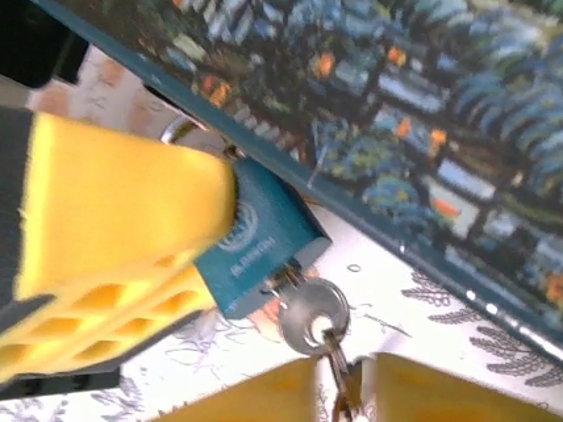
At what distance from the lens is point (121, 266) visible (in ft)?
0.308

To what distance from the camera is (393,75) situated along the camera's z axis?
6.2 cm

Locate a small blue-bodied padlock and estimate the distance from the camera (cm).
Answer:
(259,249), 9.6 cm

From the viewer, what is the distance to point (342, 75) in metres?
0.067

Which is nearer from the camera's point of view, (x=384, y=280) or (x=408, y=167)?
(x=408, y=167)

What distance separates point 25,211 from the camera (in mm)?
95

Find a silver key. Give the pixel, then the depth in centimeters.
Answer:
[312, 314], 9.8 centimeters

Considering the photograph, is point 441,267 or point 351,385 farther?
point 351,385

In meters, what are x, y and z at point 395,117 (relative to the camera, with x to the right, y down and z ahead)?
(0.014, -0.011, 0.061)

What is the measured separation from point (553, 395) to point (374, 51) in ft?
0.307

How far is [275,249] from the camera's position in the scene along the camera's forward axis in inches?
3.74

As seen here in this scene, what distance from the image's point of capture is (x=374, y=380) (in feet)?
0.263

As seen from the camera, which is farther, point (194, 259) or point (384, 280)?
point (384, 280)

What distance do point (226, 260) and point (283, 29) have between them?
4.5cm

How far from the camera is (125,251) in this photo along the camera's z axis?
0.094 meters

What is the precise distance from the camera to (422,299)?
0.446ft

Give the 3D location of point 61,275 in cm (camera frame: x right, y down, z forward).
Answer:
(-3.7, 1.1, 9.1)

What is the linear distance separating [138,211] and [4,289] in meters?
0.025

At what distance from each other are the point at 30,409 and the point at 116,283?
173 millimetres
